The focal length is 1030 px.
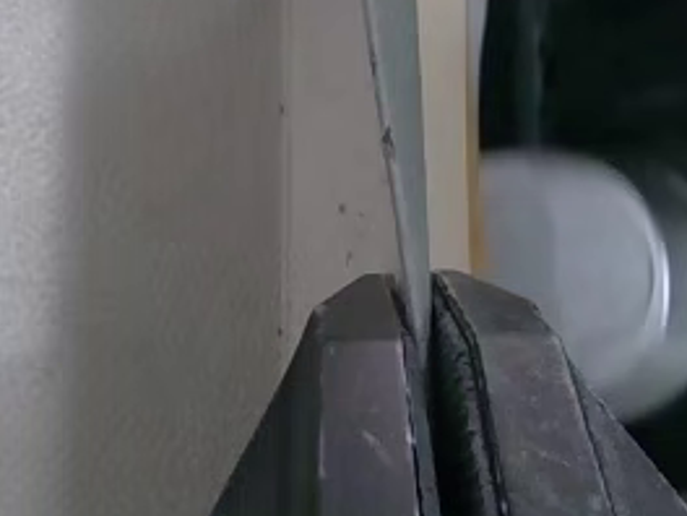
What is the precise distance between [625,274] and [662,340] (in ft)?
0.073

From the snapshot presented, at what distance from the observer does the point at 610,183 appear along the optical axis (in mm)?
311

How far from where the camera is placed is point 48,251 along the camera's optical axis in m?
0.116

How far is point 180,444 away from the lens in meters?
0.120

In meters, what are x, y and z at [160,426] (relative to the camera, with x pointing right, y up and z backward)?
(-0.021, -0.020, -0.119)

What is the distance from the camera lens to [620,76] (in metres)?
0.316

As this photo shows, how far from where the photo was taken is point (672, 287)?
0.991ft

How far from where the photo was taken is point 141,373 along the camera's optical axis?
119 mm

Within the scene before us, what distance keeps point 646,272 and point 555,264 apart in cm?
2.7

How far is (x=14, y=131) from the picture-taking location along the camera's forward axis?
0.116 m

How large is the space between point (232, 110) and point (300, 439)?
0.231 ft

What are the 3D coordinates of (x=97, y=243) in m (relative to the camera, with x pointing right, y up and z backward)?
(-0.029, 0.002, -0.119)

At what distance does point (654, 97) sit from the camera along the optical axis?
309 mm

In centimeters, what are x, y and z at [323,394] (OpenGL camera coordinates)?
(-0.1, -1.0, -7.3)

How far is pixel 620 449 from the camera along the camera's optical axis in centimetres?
7.1
